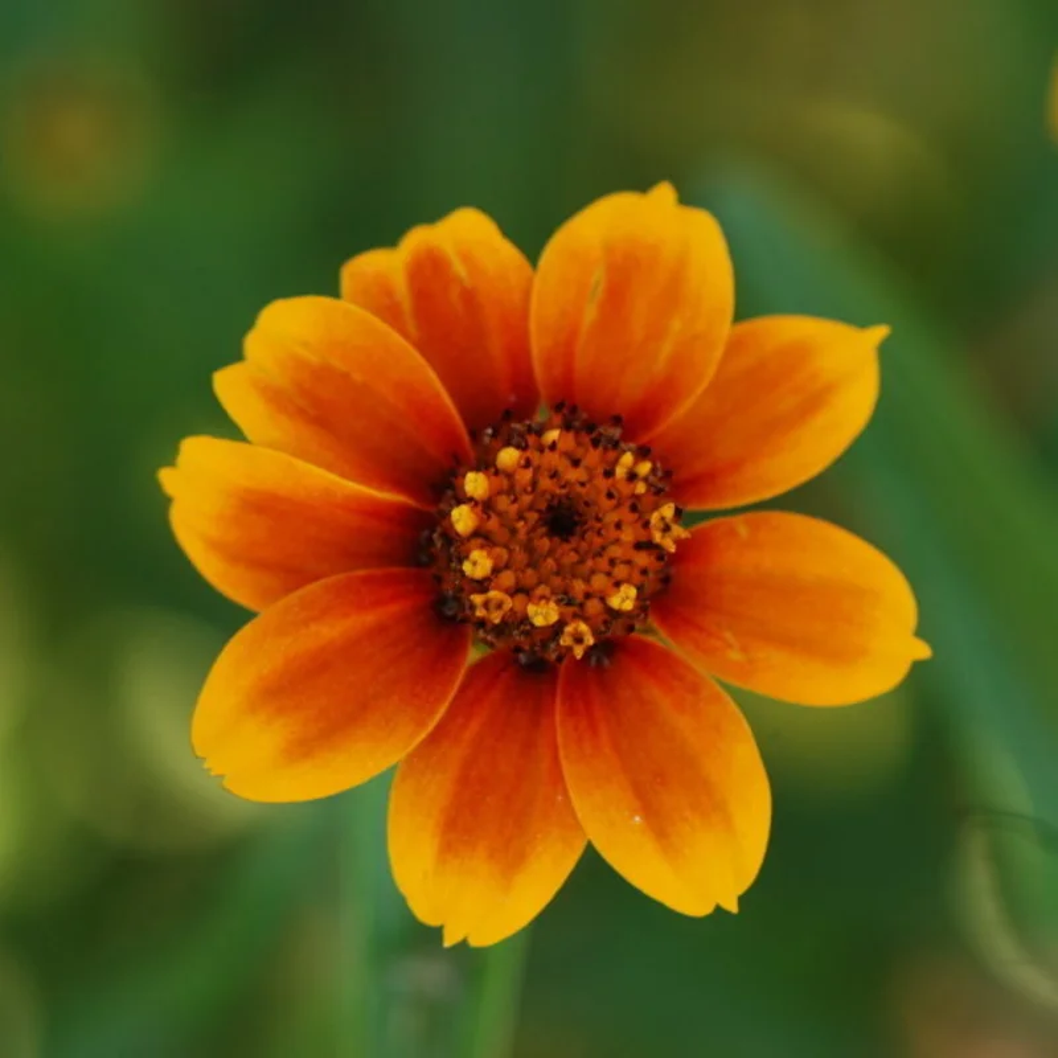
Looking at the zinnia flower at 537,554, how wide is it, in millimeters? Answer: 39 mm
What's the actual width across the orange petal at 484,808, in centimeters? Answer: 1.0 cm
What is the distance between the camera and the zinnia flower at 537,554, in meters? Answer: 0.112 m
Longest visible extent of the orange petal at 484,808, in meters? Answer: 0.015 m
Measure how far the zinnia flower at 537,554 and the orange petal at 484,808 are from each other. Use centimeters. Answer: 1.5 cm
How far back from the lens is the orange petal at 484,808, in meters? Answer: 0.104 m
